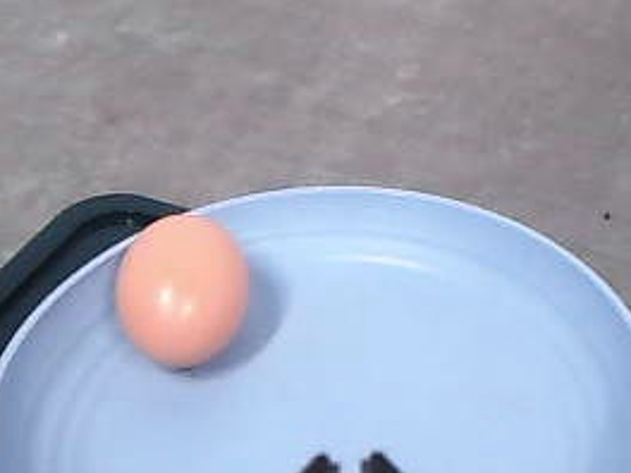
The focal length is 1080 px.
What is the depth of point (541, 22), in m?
0.56
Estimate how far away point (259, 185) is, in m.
0.45
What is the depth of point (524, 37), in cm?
55.0
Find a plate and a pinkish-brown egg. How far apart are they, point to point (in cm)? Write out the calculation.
Plate: pixel (424, 330), depth ≈ 36.6 cm
Pinkish-brown egg: pixel (185, 278), depth ≈ 34.0 cm
Difference in the image plane ≈ 8.0 cm
Depth difference = 36.6 - 34.0 = 2.6 cm
Distance = √(difference in the image plane² + depth difference²) = √(8.0² + 2.6²) = 8.4 cm
